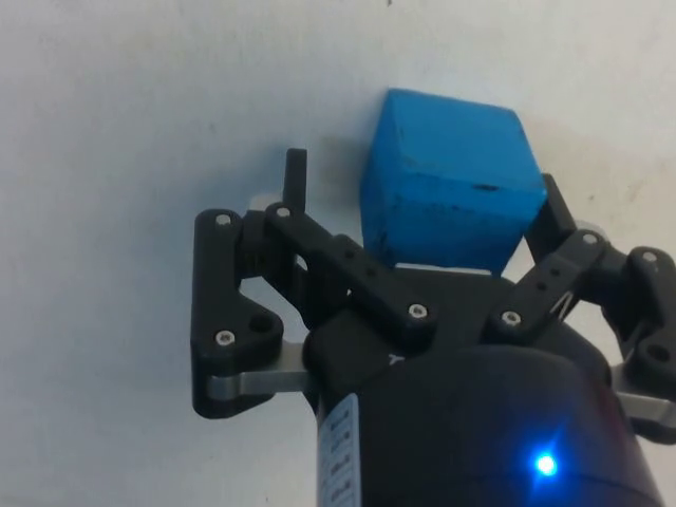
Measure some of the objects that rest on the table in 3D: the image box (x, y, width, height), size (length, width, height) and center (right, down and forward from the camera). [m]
- blue cube: [360, 90, 186, 185]; [0.050, 0.044, 0.053]; [0.038, -0.026, 0.236] m

